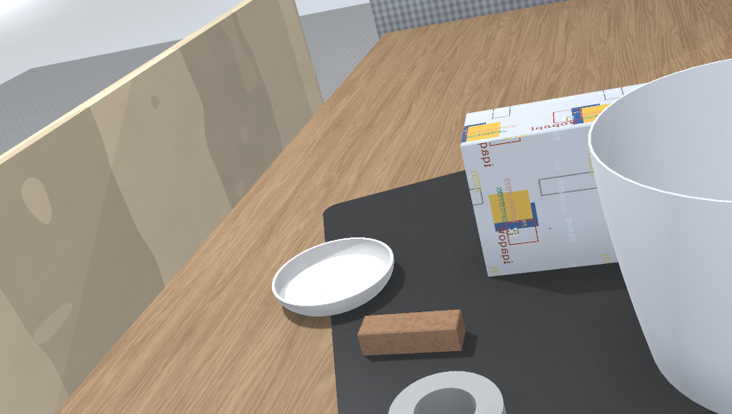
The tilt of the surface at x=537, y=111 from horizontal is 0°.
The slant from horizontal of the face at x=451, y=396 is 90°.
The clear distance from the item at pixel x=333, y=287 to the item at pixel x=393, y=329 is 31 mm.
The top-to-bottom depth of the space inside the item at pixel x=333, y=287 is 11 mm.
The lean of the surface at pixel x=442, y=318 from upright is 90°.
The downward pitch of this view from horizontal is 25°.
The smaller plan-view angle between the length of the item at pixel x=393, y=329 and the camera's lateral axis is 14°.
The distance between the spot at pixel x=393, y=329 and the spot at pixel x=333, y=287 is 98 mm.
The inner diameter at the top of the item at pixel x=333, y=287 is 85 mm.
